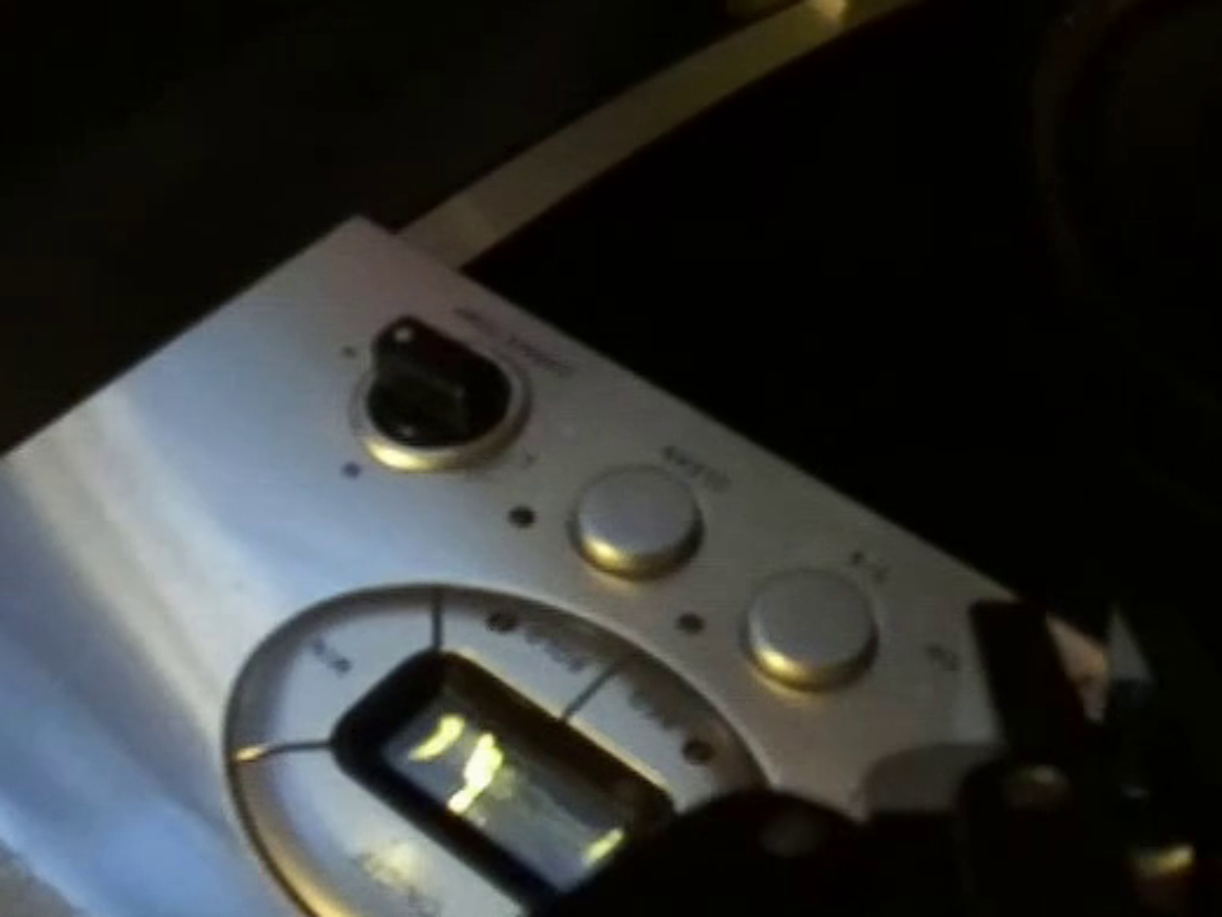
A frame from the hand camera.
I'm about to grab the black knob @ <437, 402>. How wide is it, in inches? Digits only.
0.7
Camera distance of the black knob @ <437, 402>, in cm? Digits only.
20.5
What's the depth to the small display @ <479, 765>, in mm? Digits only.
187
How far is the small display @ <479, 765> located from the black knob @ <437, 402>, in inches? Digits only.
1.8
